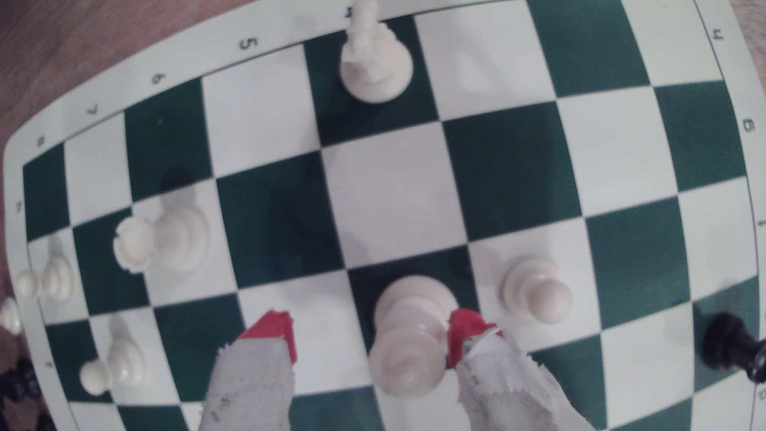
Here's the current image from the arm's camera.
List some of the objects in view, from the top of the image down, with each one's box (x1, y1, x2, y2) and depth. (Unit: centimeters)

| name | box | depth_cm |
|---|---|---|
| green white chessboard | [4, 0, 766, 431] | 14.4 |
| white chess piece | [340, 0, 413, 103] | 12.6 |
| white chess piece | [113, 207, 209, 273] | 13.6 |
| white chess piece | [15, 254, 74, 303] | 14.7 |
| white chess piece | [501, 258, 573, 324] | 12.3 |
| white chess piece | [369, 275, 458, 398] | 10.3 |
| black chess piece | [702, 313, 766, 384] | 12.8 |
| white chess piece | [79, 338, 147, 396] | 14.4 |

